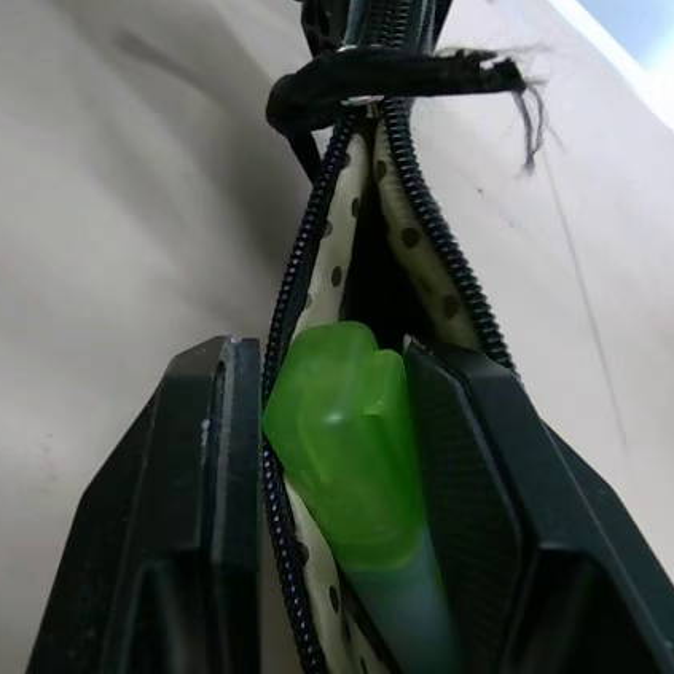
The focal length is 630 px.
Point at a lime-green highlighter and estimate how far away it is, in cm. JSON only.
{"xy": [338, 427], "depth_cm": 8.7}
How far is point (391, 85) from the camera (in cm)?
11.4
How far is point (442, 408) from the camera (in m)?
0.080
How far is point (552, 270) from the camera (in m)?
0.386
